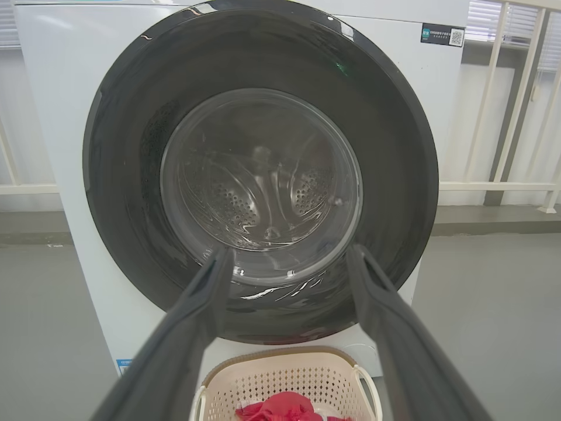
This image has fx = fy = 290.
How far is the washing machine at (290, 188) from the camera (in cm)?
43.1
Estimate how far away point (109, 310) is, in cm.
50.9
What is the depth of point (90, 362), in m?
0.714
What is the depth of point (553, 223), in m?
1.542
